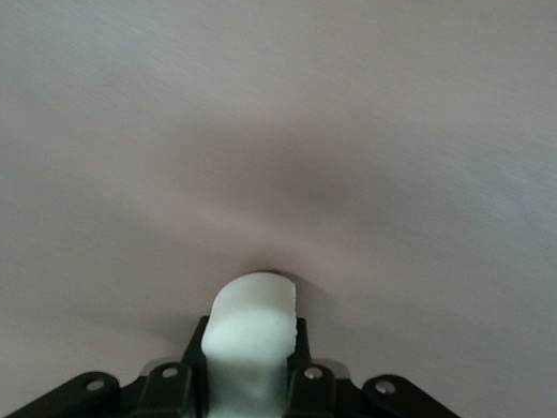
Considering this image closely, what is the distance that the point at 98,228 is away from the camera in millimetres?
154

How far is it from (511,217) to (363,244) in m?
0.056

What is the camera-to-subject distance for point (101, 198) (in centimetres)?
15.1

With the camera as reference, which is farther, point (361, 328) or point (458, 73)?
point (361, 328)

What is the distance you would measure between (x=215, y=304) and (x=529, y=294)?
12.0 cm

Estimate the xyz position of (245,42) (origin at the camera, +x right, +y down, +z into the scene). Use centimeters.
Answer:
(-1.1, -5.6, 13.9)

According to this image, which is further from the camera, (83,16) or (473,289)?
(473,289)

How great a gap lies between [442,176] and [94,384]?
0.425ft

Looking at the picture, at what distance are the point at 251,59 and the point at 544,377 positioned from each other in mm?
170

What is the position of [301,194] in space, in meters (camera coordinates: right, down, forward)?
(0.008, -0.005, 0.151)

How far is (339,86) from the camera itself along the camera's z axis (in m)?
0.142

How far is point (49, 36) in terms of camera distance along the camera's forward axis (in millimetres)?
138

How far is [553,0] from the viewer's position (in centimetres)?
13.6

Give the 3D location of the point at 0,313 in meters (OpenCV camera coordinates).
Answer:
(-0.109, 0.041, 0.162)

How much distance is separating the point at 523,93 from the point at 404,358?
4.28 inches

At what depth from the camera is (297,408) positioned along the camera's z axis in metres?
0.099

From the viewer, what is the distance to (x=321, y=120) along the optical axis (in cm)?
14.5

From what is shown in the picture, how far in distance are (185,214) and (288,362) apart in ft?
0.207

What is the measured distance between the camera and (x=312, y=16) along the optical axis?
137 mm

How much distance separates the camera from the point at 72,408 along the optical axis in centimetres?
10.3

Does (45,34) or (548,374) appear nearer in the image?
(45,34)
